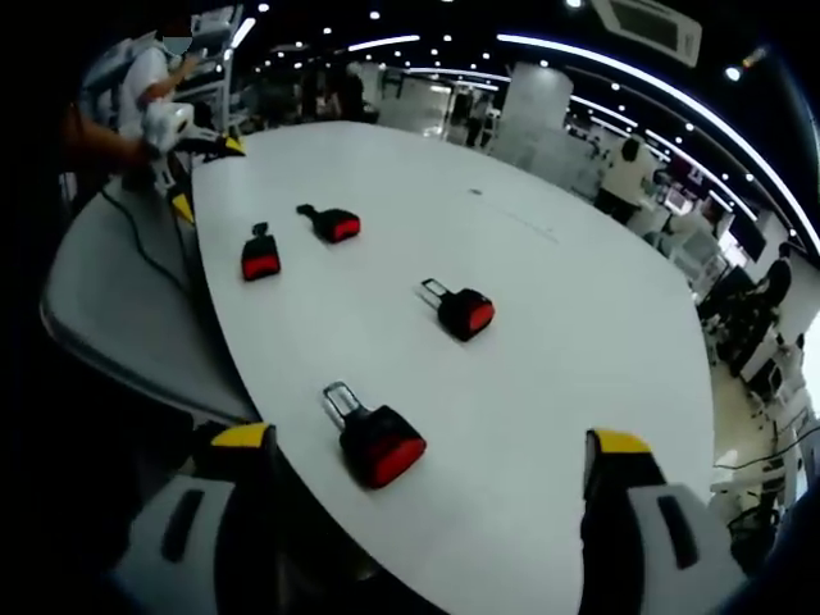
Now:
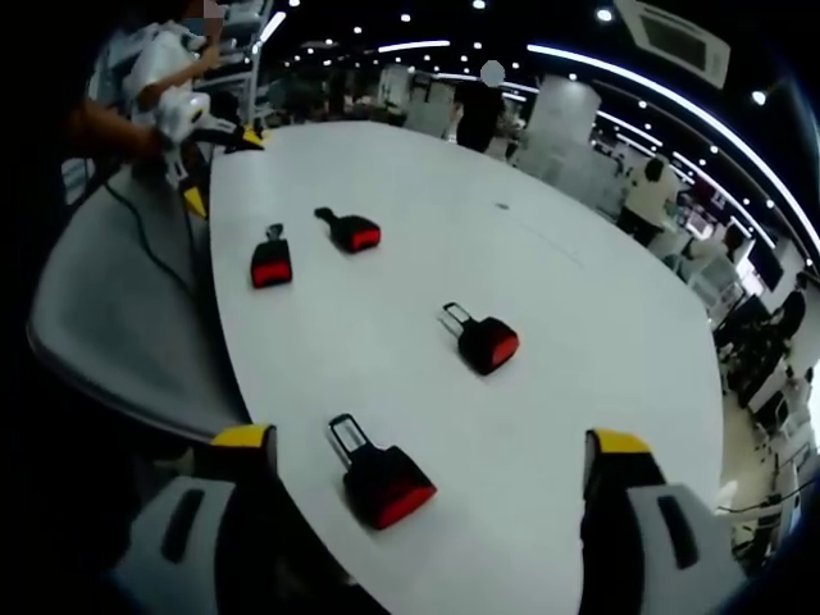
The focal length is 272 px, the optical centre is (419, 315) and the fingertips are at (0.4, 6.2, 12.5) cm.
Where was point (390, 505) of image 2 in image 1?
[383, 462]
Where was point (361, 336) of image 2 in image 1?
[347, 314]
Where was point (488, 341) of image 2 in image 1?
[465, 310]
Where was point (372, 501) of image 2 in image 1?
[367, 460]
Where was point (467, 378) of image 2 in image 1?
[447, 345]
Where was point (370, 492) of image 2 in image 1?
[364, 452]
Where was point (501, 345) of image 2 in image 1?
[478, 313]
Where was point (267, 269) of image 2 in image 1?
[256, 263]
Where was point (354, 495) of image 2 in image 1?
[350, 456]
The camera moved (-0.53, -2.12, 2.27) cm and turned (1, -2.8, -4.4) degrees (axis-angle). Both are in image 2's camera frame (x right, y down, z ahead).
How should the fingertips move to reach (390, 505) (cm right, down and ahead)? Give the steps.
Same point in image 1: (383, 462)
Lens distortion: too large to triangulate
Estimated depth: about 13.9 cm
Right of the camera: about -1.8 cm
Down from the camera: about 11.9 cm
From the fingertips = (right, down, depth) - fingertips = (-1.8, 11.9, 13.9) - (0.4, 6.2, 12.5) = (-2.2, 5.7, 1.4) cm
Between the fingers? no
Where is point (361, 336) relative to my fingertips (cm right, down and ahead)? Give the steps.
Same point in image 1: (347, 314)
Lens distortion: small
With the camera's turn undone = (347, 314) rotated by (-1, 2.8, 4.4) degrees = (361, 314)
Shift in y = 314 - 336 = -22 px
Pixels from centre = 314 - 315 = -1 px
Depth = (focal length * move down - pixels from centre * move ahead) / shift = (272 * (-2.12) - (-1) * 2.27) / (-22) = (-576.64 - (-2.27)) / (-22) = -574.37 / (-22) = 26.1 cm
Right of the camera = (x - centre x) * depth / focal length = (361 - 419) * 26.1 / 272 = -5.6 cm
Down from the camera = (y - centre y) * depth / focal length = (336 - 315) * 26.1 / 272 = 2.0 cm
From the fingertips = (right, down, depth) - fingertips = (-5.6, 2.0, 26.1) - (0.4, 6.2, 12.5) = (-6.0, -4.2, 13.6) cm
Between the fingers? no
